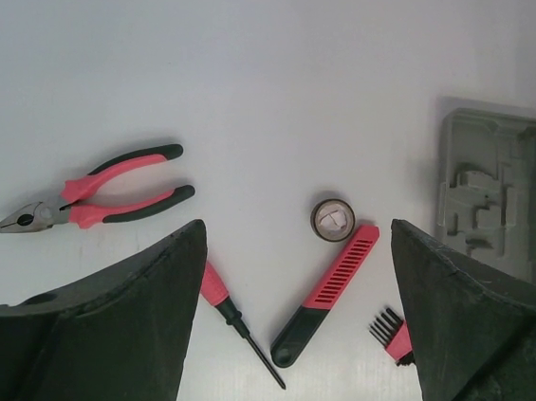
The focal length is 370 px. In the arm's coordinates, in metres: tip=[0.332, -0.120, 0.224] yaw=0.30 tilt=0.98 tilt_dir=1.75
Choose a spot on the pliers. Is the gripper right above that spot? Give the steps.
Pliers: at (65, 208)
Going straight down, the gripper lands at: (264, 225)
Offset right in the picture ≈ -0.174 m
Offset up in the picture ≈ 0.017 m
Picture right, in the arm's axes = (cos(yaw), sin(yaw)) = (cos(0.30), sin(0.30)) = (0.955, 0.296)
Picture up, in the arm's axes = (-sin(yaw), cos(yaw)) = (-0.296, 0.955)
Move = offset right · picture right + offset up · picture up = -0.174 · (0.955, 0.296) + 0.017 · (-0.296, 0.955) = (-0.171, -0.035) m
New position = tip + move = (0.332, -0.120) + (-0.171, -0.035) = (0.161, -0.155) m
Distance to move = √((-0.171)² + (-0.035)²) = 0.175 m
Lined up (within 0.02 m)? 0.175 ≥ 0.02, so no
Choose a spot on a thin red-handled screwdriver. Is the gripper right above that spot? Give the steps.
Thin red-handled screwdriver: at (212, 290)
Going straight down, the gripper lands at: (264, 225)
Offset right in the picture ≈ -0.047 m
Offset up in the picture ≈ -0.057 m
Picture right, in the arm's axes = (cos(yaw), sin(yaw)) = (cos(0.30), sin(0.30)) = (0.955, 0.296)
Picture up, in the arm's axes = (-sin(yaw), cos(yaw)) = (-0.296, 0.955)
Move = offset right · picture right + offset up · picture up = -0.047 · (0.955, 0.296) + (-0.057) · (-0.296, 0.955) = (-0.028, -0.068) m
New position = tip + move = (0.332, -0.120) + (-0.028, -0.068) = (0.304, -0.188) m
Distance to move = √((-0.028)² + (-0.068)²) = 0.074 m
Lined up (within 0.02 m)? 0.074 ≥ 0.02, so no
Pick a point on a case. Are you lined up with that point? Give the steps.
Case: at (502, 159)
Going straight down, the gripper lands at: (264, 225)
Offset right in the picture ≈ 0.252 m
Offset up in the picture ≈ 0.067 m
Picture right, in the arm's axes = (cos(yaw), sin(yaw)) = (cos(0.30), sin(0.30)) = (0.955, 0.296)
Picture up, in the arm's axes = (-sin(yaw), cos(yaw)) = (-0.296, 0.955)
Move = offset right · picture right + offset up · picture up = 0.252 · (0.955, 0.296) + 0.067 · (-0.296, 0.955) = (0.221, 0.139) m
New position = tip + move = (0.332, -0.120) + (0.221, 0.139) = (0.553, 0.019) m
Distance to move = √(0.221² + 0.139²) = 0.261 m
Lined up (within 0.02 m)? 0.261 ≥ 0.02, so no
